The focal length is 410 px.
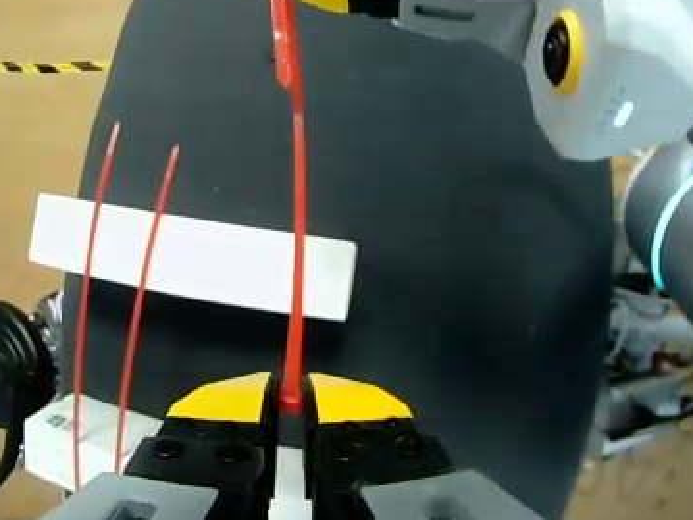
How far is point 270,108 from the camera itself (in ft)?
1.379

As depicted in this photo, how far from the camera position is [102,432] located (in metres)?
0.310

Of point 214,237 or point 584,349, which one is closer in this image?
point 214,237

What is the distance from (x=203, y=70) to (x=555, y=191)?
0.460 metres

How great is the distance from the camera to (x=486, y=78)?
466mm

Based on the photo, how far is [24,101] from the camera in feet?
3.456

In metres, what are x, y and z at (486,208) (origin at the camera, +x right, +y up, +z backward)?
(0.164, 0.055, -0.456)

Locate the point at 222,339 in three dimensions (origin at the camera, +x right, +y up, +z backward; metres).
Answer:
(-0.126, -0.085, -0.404)

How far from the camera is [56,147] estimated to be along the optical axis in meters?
1.081

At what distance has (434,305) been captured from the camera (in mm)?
442

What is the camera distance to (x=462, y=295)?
44.7 cm

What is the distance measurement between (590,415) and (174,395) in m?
0.537

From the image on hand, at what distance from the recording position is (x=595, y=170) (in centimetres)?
48.8

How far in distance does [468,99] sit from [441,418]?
379 millimetres

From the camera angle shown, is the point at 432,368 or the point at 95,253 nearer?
the point at 95,253

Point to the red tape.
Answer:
[299, 205]

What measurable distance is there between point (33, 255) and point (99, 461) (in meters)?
0.190

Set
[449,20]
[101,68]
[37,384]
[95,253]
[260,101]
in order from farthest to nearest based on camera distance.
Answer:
1. [101,68]
2. [37,384]
3. [260,101]
4. [95,253]
5. [449,20]
